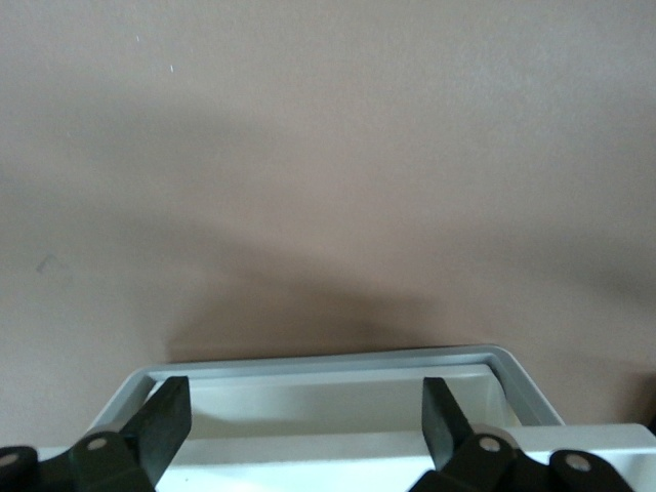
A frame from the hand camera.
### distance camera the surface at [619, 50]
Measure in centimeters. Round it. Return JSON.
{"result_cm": 23}

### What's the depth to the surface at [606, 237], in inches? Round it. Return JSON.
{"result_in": 11}

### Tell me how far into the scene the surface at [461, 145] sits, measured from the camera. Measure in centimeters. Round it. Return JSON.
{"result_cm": 25}

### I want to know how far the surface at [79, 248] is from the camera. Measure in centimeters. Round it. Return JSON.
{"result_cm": 29}

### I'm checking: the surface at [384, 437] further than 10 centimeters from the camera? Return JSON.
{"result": true}

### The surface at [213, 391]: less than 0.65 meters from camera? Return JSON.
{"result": true}

